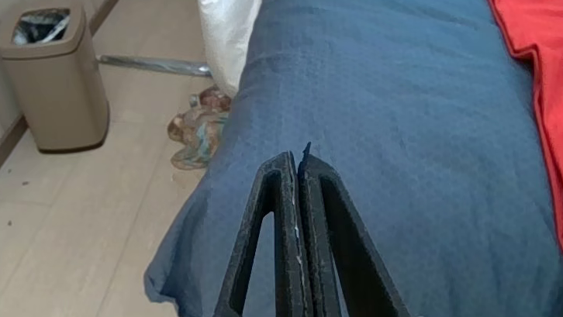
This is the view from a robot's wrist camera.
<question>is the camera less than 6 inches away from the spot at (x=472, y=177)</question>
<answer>no</answer>
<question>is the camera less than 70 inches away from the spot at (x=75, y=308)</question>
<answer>yes</answer>
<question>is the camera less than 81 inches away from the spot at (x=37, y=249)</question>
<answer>yes</answer>
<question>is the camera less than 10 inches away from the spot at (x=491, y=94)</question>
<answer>no</answer>
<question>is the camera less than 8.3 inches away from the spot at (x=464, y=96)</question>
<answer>no</answer>
